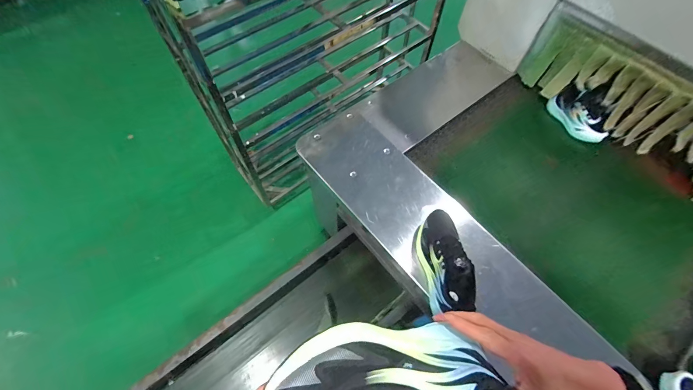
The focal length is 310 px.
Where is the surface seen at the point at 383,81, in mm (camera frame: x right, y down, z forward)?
(193, -604, 1621)

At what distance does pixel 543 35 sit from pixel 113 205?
78.99 inches

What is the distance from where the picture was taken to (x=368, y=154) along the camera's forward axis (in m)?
0.900

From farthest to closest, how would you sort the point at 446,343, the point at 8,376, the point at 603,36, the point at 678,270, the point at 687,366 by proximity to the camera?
the point at 8,376 > the point at 678,270 > the point at 603,36 > the point at 687,366 > the point at 446,343

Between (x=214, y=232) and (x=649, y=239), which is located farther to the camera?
(x=214, y=232)

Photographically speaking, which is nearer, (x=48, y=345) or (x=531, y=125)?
(x=531, y=125)

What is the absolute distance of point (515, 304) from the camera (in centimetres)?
72.1

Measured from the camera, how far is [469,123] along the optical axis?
102.8 cm

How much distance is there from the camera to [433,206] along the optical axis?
0.820m

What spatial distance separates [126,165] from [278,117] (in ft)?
3.029

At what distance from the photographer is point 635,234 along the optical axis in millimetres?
1069

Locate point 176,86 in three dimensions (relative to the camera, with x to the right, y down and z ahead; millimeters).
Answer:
(-999, -636, 1799)

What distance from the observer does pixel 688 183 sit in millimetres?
891

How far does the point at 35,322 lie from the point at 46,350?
5.49 inches

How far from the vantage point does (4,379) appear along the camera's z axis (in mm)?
1282

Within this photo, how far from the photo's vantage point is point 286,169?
5.147 feet

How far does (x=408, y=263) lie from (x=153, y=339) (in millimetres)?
1557

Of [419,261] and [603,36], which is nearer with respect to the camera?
[419,261]

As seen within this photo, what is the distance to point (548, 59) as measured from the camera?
3.027ft

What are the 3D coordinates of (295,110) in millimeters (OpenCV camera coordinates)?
(-246, -408, 1476)

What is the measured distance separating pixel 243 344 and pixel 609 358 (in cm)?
115.6

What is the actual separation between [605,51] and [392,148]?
63.6 centimetres

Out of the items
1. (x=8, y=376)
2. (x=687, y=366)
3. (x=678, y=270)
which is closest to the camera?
(x=687, y=366)
